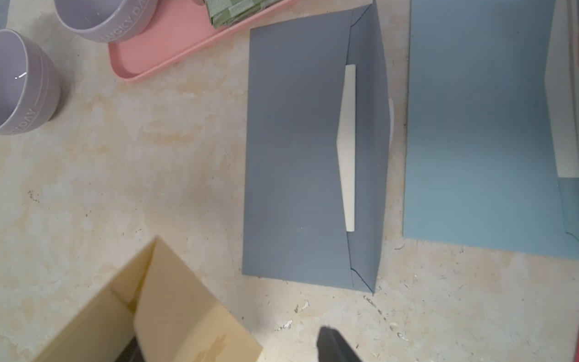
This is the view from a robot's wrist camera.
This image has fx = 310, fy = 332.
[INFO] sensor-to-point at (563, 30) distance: 24.0 centimeters
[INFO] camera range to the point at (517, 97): 24.4 centimeters
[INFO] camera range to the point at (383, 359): 25.3 centimeters
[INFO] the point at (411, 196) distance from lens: 25.4 centimeters
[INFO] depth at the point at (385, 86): 26.4 centimeters
